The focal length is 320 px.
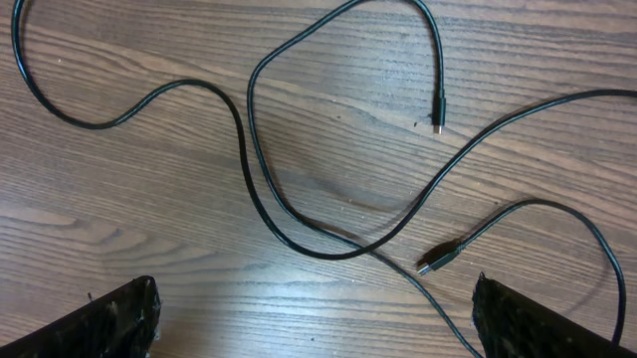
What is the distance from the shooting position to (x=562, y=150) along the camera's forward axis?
275 mm

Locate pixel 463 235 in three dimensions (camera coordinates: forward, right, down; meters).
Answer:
(0.295, 0.131, 0.051)

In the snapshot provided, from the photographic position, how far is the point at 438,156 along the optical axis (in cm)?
27.9

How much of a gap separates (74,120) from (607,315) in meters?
0.53

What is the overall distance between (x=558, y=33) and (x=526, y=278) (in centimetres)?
21.6

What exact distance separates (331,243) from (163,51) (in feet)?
0.72

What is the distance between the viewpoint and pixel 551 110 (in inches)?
10.54

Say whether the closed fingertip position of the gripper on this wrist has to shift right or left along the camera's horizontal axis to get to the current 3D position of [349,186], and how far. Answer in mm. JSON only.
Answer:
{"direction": "right", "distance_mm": 28}

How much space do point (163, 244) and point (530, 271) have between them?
346mm

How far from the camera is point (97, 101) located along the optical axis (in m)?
0.28

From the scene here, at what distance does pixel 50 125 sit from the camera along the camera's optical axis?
0.28 m

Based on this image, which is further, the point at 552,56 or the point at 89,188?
the point at 89,188

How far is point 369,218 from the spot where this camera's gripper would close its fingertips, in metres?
0.20

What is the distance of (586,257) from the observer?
0.30 meters

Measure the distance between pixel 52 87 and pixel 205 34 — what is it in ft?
0.47

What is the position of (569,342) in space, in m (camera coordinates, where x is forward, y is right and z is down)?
(0.060, 0.047, 0.031)

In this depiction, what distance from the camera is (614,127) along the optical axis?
0.884ft

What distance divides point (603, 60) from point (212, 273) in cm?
38.5

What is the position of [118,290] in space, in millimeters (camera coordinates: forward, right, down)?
(80, -50, 28)

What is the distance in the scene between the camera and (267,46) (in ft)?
0.86

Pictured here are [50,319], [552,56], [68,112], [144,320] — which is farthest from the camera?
[50,319]

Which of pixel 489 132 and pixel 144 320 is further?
pixel 489 132

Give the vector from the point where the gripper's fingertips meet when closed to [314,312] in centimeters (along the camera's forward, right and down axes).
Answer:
(22.2, -0.5, 9.7)

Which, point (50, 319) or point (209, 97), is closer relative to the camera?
point (209, 97)

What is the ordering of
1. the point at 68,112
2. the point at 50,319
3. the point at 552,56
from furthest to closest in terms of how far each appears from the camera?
the point at 50,319
the point at 68,112
the point at 552,56

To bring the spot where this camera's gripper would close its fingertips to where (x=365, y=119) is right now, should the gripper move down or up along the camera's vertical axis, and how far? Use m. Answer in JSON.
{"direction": "up", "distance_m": 0.084}

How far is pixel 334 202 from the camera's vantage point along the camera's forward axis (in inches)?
11.45
